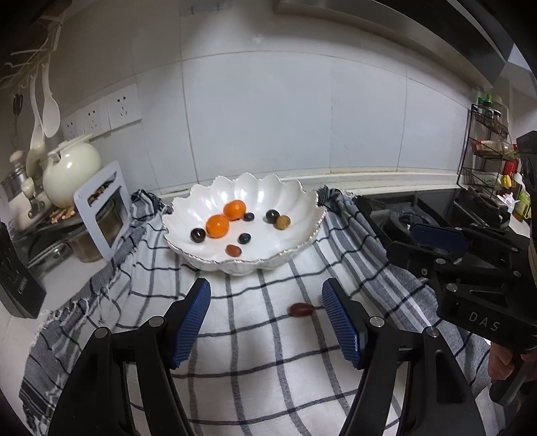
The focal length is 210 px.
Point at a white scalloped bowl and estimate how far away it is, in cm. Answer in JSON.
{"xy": [271, 247], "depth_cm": 35.4}
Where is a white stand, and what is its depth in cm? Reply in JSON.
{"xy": [110, 171], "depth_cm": 34.1}
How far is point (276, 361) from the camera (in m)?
0.202
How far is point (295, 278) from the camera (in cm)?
30.4
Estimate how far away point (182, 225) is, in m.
0.362
